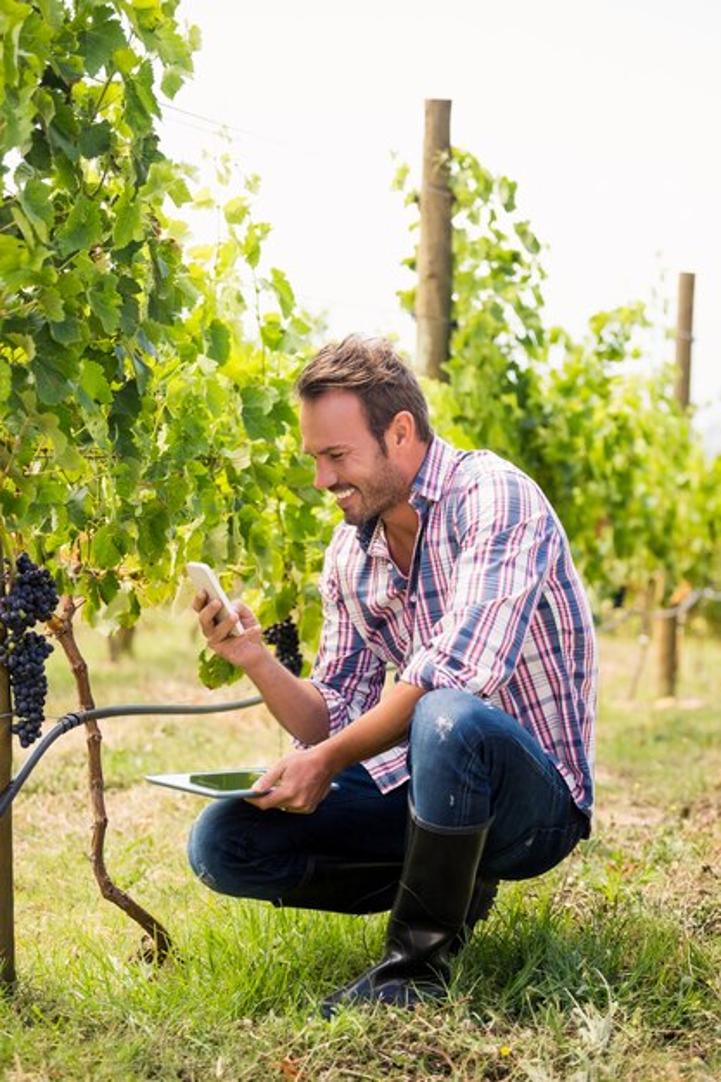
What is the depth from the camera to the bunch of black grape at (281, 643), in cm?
420.3
